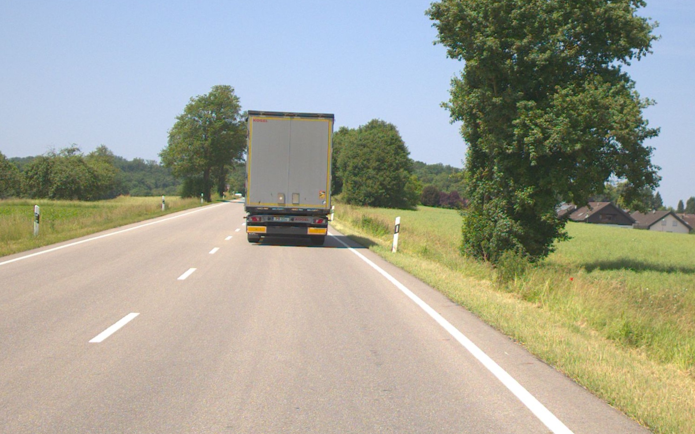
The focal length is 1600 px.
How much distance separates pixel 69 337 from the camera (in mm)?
16995

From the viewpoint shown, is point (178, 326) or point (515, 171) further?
point (515, 171)

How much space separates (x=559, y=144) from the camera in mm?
41263

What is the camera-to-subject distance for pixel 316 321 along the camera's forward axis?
19490 mm

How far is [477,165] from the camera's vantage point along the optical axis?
45.7 meters

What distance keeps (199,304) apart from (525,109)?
2135 centimetres

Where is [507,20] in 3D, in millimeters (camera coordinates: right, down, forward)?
(4198, -5114, 41762)

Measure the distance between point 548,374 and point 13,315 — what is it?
8.23 m

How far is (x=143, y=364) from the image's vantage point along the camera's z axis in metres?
14.4

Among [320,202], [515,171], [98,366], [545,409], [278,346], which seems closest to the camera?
[545,409]

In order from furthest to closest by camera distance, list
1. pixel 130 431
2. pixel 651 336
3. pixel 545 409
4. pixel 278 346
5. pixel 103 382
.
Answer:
pixel 651 336 > pixel 278 346 > pixel 103 382 > pixel 545 409 > pixel 130 431

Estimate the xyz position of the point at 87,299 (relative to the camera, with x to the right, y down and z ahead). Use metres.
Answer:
(-3.69, 1.17, 22.74)

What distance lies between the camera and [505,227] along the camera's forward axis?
43.3 m

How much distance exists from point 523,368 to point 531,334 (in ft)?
10.8

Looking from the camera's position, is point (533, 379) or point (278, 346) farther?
point (278, 346)

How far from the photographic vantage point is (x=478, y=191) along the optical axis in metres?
46.6

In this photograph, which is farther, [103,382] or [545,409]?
[103,382]

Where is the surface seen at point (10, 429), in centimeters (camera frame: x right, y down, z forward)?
(-218, 137, 1039)

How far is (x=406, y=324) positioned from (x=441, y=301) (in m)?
4.43

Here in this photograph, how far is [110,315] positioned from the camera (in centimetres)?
1973

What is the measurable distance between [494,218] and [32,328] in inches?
1103

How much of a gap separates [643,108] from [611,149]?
153 cm

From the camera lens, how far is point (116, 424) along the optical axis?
1063cm
